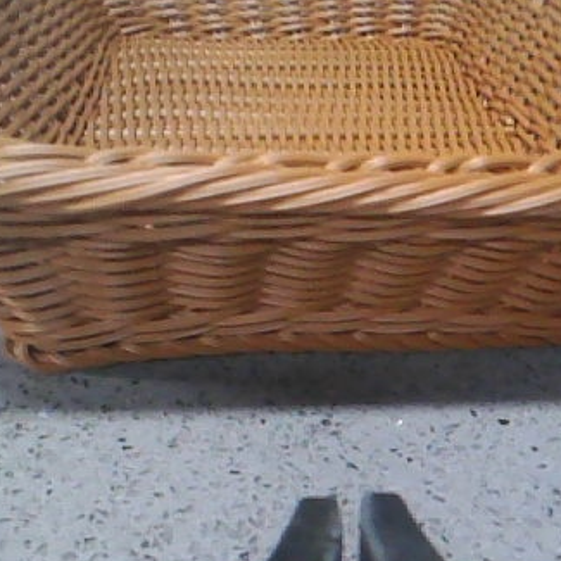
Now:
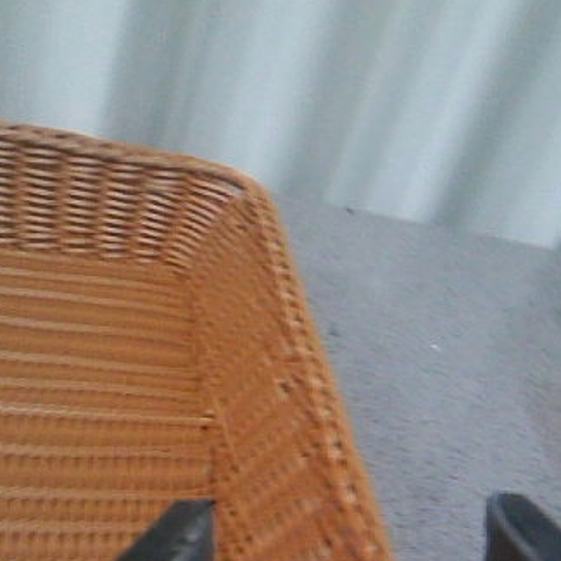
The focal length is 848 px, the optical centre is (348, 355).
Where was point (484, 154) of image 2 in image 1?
out of view
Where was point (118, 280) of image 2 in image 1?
[378, 50]
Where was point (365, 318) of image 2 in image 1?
out of view
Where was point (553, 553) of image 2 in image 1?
on the gripper
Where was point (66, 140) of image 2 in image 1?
out of view
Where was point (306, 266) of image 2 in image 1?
out of view
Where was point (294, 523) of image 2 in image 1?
out of view
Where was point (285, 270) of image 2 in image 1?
out of view
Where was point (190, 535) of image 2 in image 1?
on the gripper
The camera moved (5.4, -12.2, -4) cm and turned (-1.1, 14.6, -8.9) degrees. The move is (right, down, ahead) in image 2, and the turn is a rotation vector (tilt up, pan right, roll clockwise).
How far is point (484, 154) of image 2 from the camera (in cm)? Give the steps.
In image 1: out of view, so can't triangulate
Depth ≈ 69.9 cm
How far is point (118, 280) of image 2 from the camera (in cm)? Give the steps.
In image 1: (378, 50)
Lens distortion: small
With the camera's turn undone = (378, 50) rotated by (1.1, -14.6, 8.9) degrees = (209, 18)
Disparity in y = 18 - 280 = -262 px
Pixels from centre = 18 - 355 = -337 px
Depth = (focal length × move down - pixels from centre × move ahead) / disparity = (848 × (-12.2) - (-337) × (-4)) / (-262) = (-10345.6 - 1348) / (-262) = -11693.6 / (-262) = 44.6 cm
